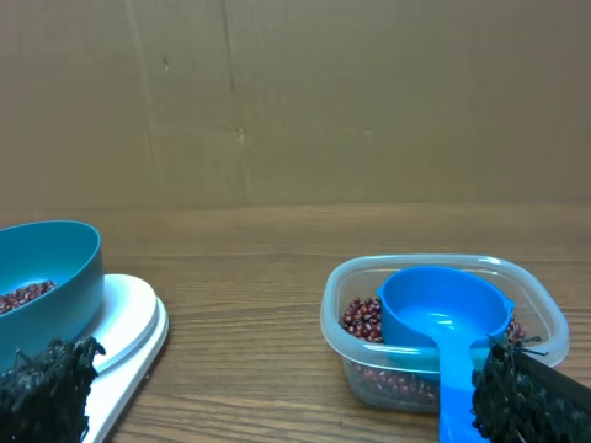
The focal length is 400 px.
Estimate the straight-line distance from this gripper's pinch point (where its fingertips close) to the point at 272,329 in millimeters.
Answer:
293

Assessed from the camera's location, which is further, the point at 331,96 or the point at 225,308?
the point at 331,96

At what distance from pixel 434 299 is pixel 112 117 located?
0.549 metres

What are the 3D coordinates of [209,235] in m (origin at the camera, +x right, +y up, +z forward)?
(-0.121, -0.020, 0.565)

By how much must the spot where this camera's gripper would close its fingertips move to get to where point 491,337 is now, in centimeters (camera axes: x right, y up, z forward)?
(12.2, -3.7, 15.0)

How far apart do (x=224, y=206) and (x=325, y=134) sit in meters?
0.204

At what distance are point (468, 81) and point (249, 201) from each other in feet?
1.189

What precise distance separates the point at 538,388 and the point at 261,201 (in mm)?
583

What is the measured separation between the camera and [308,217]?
597 mm

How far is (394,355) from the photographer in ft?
0.805

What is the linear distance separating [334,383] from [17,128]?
0.658 m

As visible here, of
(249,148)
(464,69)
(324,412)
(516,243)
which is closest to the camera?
(324,412)

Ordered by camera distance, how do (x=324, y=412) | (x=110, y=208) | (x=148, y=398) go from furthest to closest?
1. (x=110, y=208)
2. (x=148, y=398)
3. (x=324, y=412)

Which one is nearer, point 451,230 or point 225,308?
point 225,308

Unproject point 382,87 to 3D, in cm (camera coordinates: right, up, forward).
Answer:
(12.0, 18.5, 55.2)

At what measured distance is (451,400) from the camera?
0.660 ft

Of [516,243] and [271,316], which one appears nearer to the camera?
[271,316]

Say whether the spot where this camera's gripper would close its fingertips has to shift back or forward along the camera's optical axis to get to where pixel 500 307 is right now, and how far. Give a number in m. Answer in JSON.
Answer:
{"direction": "forward", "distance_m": 0.185}

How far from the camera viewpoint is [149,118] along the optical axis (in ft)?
2.019

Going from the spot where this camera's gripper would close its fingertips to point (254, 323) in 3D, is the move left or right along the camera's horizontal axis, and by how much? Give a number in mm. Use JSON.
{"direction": "left", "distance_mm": 39}

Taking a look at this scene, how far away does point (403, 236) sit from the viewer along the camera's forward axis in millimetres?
525

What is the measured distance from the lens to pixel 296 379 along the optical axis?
32.2 cm

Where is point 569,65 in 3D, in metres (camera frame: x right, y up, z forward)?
(0.351, 0.200, 0.510)

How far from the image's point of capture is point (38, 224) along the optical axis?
386 millimetres

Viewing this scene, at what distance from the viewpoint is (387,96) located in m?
0.555

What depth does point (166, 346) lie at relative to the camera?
0.368m

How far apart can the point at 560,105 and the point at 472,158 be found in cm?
12.6
